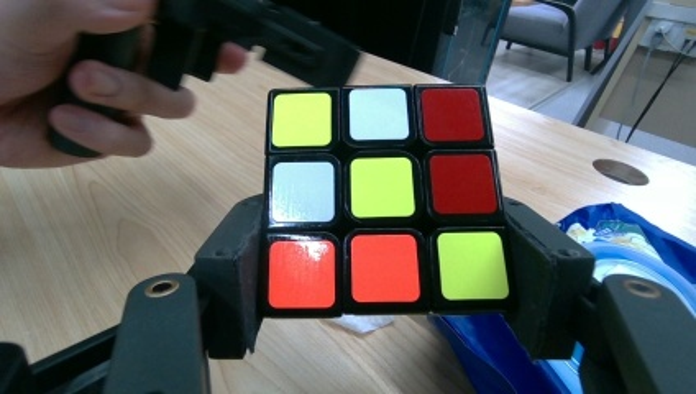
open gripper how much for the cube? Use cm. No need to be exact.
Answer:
6 cm
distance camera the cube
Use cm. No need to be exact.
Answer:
8 cm
